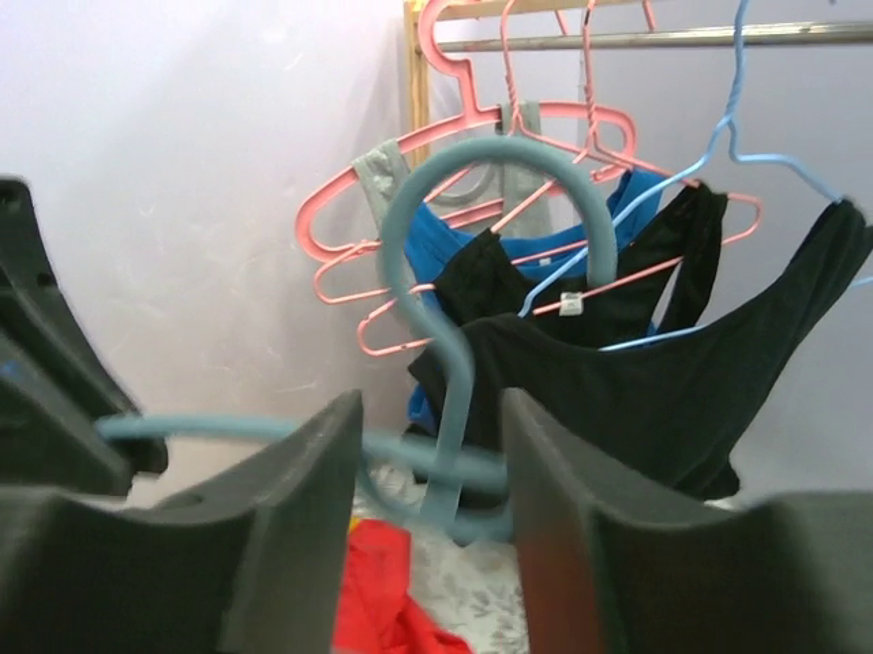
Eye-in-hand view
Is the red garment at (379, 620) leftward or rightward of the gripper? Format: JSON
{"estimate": "left"}
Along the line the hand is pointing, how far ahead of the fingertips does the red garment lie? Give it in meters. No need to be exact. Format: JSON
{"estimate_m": 0.03}
